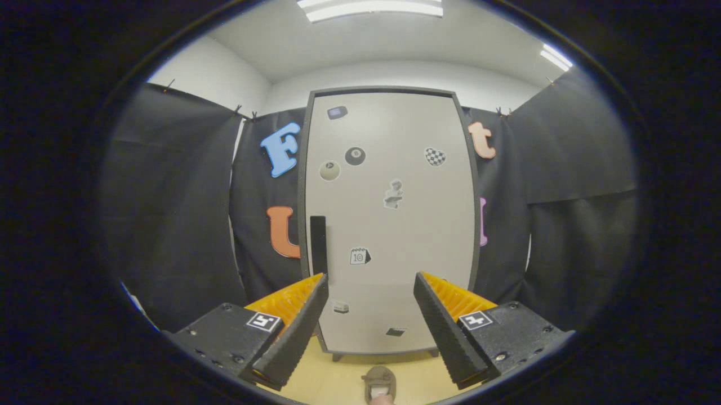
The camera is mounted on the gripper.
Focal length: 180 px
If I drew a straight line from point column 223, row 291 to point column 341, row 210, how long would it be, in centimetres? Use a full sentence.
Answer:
The real-world distance between point column 223, row 291 and point column 341, row 210 is approximately 114.2cm.
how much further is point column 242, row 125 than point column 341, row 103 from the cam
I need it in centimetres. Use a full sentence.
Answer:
Along the depth axis, point column 242, row 125 lies beyond point column 341, row 103 by 69.4cm.
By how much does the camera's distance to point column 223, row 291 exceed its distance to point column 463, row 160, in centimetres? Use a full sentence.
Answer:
With point column 463, row 160 set to zero depth, point column 223, row 291 sits at 46.3cm.
